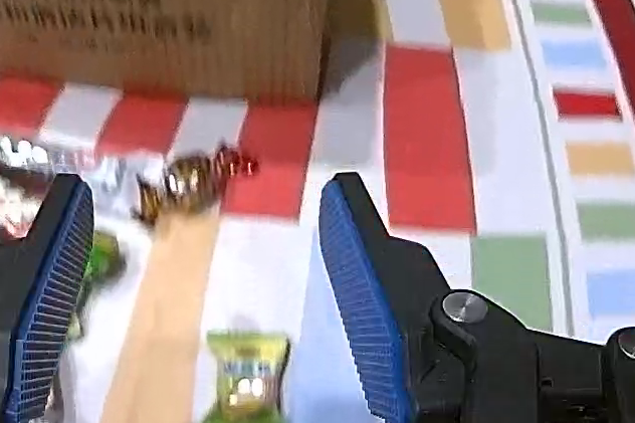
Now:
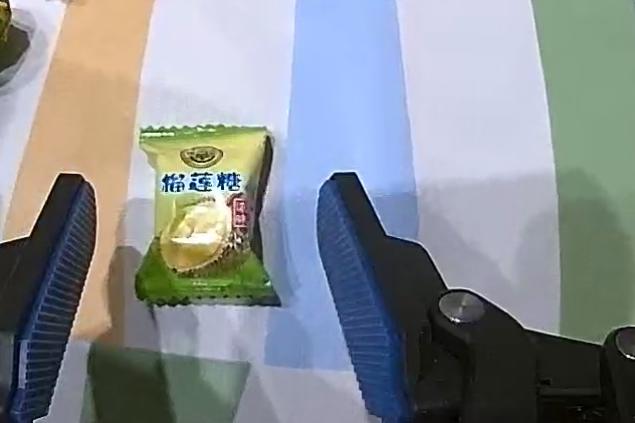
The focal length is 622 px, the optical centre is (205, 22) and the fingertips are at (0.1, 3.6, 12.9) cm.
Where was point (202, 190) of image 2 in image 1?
[247, 373]
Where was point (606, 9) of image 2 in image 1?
[524, 257]
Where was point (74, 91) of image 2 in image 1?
[158, 302]
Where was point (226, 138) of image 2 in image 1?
[262, 340]
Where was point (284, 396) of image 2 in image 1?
out of view
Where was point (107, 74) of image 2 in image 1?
[181, 292]
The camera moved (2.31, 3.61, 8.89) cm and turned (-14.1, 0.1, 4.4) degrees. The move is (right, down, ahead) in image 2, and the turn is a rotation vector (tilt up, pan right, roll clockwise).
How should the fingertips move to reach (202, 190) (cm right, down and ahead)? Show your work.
In image 1: (247, 373)
Lens distortion: too large to triangulate
Depth ~ 13.3 cm
Right of the camera = (x - centre x) * depth / focal length = (202 - 205) * 13.3 / 622 = -0.1 cm
Down from the camera = (y - centre y) * depth / focal length = (190 - 22) * 13.3 / 622 = 3.6 cm
From the fingertips = (right, down, depth) - fingertips = (-0.1, 3.6, 13.3) - (0.1, 3.6, 12.9) = (-0.2, 0.0, 0.4) cm
Would the fingertips close on that exact spot? yes
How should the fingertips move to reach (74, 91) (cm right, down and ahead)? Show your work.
In image 1: (158, 302)
Lens distortion: noticeable, but triangulation still works here
With the camera's turn undone = (158, 302) rotated by (14.1, -0.1, -4.4) degrees = (175, 136)
Disparity in x = 175 - 74 = 101 px
Pixels from centre = 175 - 205 = -30 px
Depth = (focal length * move right - pixels from centre * move ahead) / disparity = (622 * 2.31 - (-30) * 8.89) / 101 = (1436.82 - (-266.7)) / 101 = 1703.52 / 101 = 16.9 cm
Right of the camera = (x - centre x) * depth / focal length = (74 - 205) * 16.9 / 622 = -3.6 cm
Down from the camera = (y - centre y) * depth / focal length = (91 - 22) * 16.9 / 622 = 1.9 cm
From the fingertips = (right, down, depth) - fingertips = (-3.6, 1.9, 16.9) - (0.1, 3.6, 12.9) = (-3.7, -1.7, 4.0) cm
Would the fingertips close on that exact spot? no
